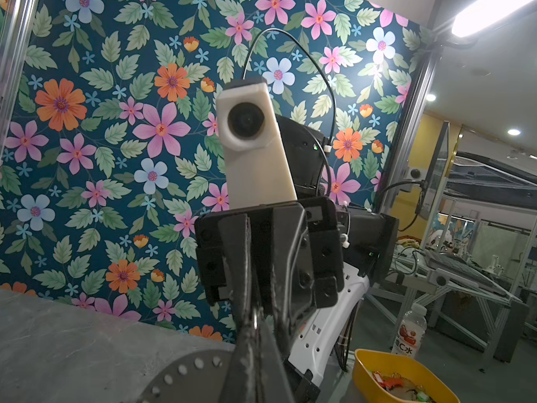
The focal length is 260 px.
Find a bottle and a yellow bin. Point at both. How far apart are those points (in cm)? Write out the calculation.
Bottle: pixel (413, 327), depth ≈ 80.7 cm
Yellow bin: pixel (402, 362), depth ≈ 74.9 cm
Difference in the image plane ≈ 9.4 cm
Depth difference = 80.7 − 74.9 = 5.8 cm
Total distance = √(difference in the image plane² + depth difference²) = √(9.4² + 5.8²) = 11.0 cm
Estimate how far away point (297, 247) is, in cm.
14.3
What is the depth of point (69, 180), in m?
0.669
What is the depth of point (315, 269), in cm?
18.3
